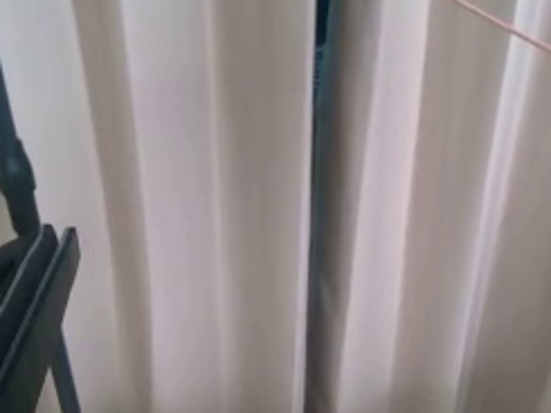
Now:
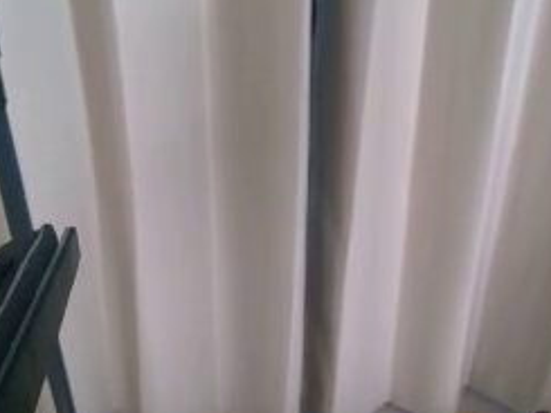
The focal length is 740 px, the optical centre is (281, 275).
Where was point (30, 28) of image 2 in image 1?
[57, 135]
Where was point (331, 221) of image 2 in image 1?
[331, 297]
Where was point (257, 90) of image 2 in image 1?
[263, 187]
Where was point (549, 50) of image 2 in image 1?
[532, 145]
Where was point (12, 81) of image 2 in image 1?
[39, 180]
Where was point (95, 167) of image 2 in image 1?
[114, 251]
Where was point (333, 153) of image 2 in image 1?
[333, 240]
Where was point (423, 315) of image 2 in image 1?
[417, 375]
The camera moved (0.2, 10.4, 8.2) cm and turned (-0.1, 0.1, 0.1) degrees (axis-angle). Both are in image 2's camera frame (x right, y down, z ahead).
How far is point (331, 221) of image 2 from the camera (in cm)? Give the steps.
In image 1: (331, 297)
Lens distortion: small
With the camera's turn undone = (331, 297) rotated by (0.1, -0.1, -0.1) degrees = (330, 296)
Shift in y = 296 - 221 = 75 px
Pixels from centre = 296 - 275 = 21 px
Depth = (focal length × move down - pixels from centre × move ahead) / shift = (740 × 10.4 - 21 × 8.2) / 75 = (7696 - 172.2) / 75 = 7523.8 / 75 = 100.3 cm
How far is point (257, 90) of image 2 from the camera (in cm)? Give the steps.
In image 1: (263, 187)
Lens distortion: small
With the camera's turn undone = (263, 187) rotated by (0.1, -0.1, -0.1) degrees = (262, 186)
Shift in y = 186 - 90 = 96 px
Pixels from centre = 186 - 275 = -89 px
Depth = (focal length × move down - pixels from centre × move ahead) / shift = (740 × 10.4 - (-89) × 8.2) / 96 = (7696 - (-729.8)) / 96 = 8425.8 / 96 = 87.8 cm
